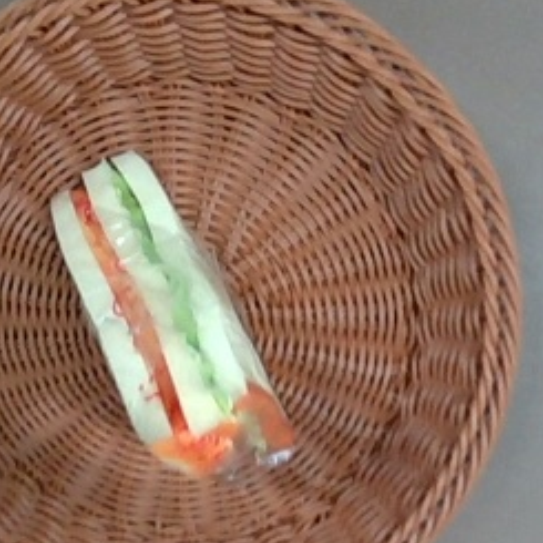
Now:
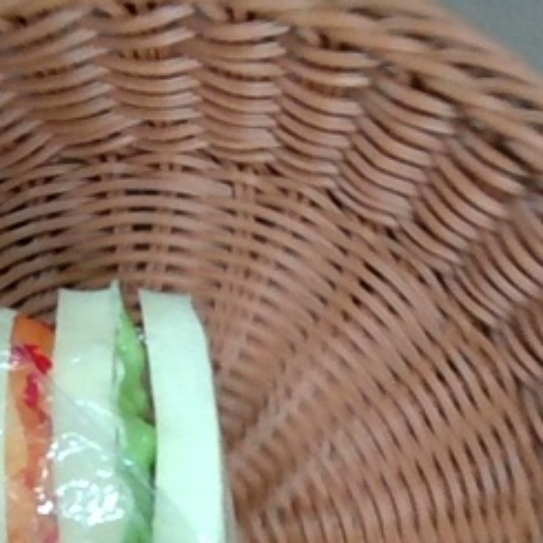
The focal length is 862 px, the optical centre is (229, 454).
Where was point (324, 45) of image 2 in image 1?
[143, 3]
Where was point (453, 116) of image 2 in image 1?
[220, 8]
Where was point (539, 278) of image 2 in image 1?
[309, 70]
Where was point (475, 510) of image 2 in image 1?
[344, 217]
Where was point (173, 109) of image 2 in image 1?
[87, 70]
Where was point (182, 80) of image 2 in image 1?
[85, 53]
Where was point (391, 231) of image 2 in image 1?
[230, 82]
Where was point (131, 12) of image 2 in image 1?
[45, 31]
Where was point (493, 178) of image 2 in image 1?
[256, 29]
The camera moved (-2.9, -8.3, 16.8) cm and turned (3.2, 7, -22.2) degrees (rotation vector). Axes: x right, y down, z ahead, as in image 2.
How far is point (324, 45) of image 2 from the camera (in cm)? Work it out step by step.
Match in image 1: (143, 3)
Lens distortion: small
Without the rotation = (143, 3) rotated by (-3.2, -7, 22.2) degrees = (207, 40)
Disparity in x = 207 − 324 = -117 px
Pixels from centre = 207 − 229 = -22 px
Depth = (focal length × move right − pixels from centre × move ahead) ÷ disparity = (862 × (-2.9) − (-22) × 16.8) ÷ (-117) = (-2499.8 − (-369.6)) ÷ (-117) = -2130.2 ÷ (-117) = 18.2 cm
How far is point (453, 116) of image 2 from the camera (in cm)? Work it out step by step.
Match in image 1: (220, 8)
Lens distortion: small
Without the rotation = (220, 8) rotated by (-3.2, -7, 22.2) degrees = (274, 76)
Disparity in x = 274 − 453 = -179 px
Pixels from centre = 274 − 229 = 45 px
Depth = (focal length × move right − pixels from centre × move ahead) ÷ disparity = (862 × (-2.9) − 45 × 16.8) ÷ (-179) = (-2499.8 − 756) ÷ (-179) = -3255.8 ÷ (-179) = 18.2 cm
